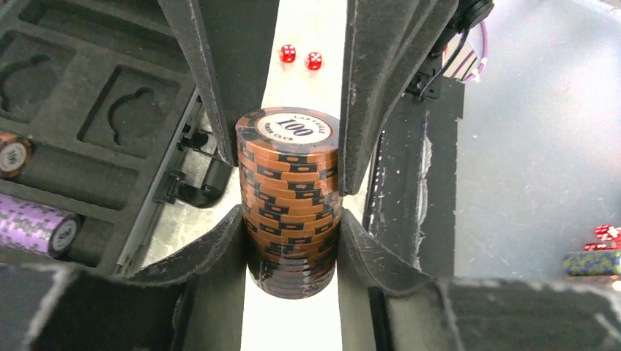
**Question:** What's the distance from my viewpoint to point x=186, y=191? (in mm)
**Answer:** 317

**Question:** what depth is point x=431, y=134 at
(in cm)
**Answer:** 45

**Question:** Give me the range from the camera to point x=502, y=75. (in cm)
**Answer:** 52

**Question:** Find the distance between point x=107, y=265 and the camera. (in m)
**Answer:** 0.27

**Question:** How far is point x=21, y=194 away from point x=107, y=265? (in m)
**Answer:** 0.09

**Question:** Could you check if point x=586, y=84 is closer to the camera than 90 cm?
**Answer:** yep

